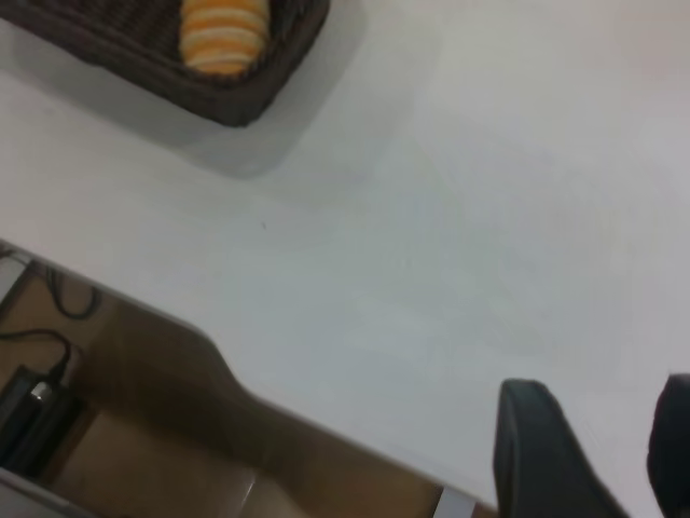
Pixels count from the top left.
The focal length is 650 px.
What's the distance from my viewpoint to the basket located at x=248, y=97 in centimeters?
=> 42.5cm
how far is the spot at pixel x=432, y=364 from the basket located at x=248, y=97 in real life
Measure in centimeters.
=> 21.0cm
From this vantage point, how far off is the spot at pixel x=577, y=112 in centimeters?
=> 51.0cm
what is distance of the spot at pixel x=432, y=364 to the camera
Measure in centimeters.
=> 42.8cm
